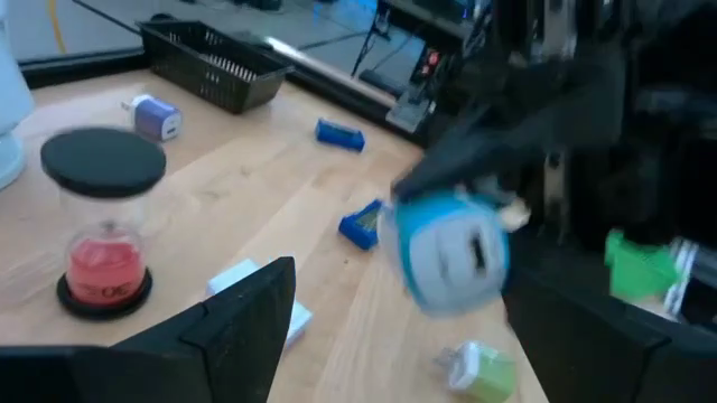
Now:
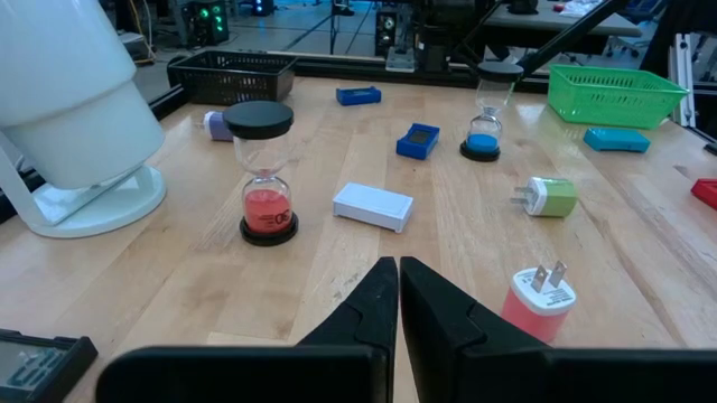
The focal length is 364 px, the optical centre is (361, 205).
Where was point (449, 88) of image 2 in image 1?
hidden
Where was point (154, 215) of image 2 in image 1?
out of view
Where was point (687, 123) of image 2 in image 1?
[671, 305]
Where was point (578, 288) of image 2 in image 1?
out of view
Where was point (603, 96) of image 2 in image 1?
hidden
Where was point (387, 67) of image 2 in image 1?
[388, 115]
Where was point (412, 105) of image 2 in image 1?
[393, 169]
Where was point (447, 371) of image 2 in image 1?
on the gripper
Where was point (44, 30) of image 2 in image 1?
out of view
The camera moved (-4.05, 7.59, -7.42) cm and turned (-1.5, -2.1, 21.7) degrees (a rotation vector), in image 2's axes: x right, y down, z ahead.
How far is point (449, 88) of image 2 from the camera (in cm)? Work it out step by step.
Match in image 1: hidden, so can't triangulate
Depth by eye ~ 61.6 cm
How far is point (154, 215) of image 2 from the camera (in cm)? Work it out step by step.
Match in image 1: out of view, so can't triangulate
Depth by eye ~ 30.3 cm
